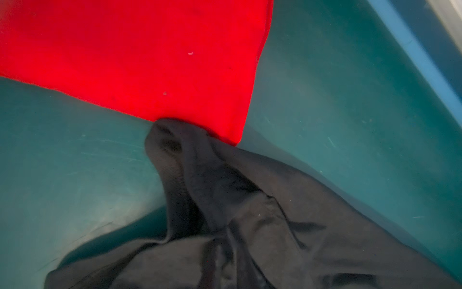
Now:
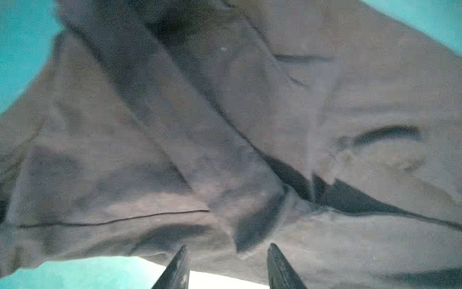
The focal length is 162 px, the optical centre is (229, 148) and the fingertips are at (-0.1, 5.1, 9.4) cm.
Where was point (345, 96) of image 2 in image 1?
[330, 252]
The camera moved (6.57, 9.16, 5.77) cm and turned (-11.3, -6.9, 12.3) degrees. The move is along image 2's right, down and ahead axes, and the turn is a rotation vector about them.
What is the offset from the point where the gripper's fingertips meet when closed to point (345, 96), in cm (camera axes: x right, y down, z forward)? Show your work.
Same point in image 1: (330, 252)
Lens distortion: small, but non-square pixels can throw off triangulation
Depth ~ 14.0 cm
Right of the camera ~ 10.1 cm
Down from the camera ~ -4.2 cm
From the fingertips = (right, down, depth) - fingertips = (10.1, -4.2, 14.0) - (-0.1, 5.1, 9.4) = (10.2, -9.3, 4.6) cm
Would closing now pinch that exact spot? no
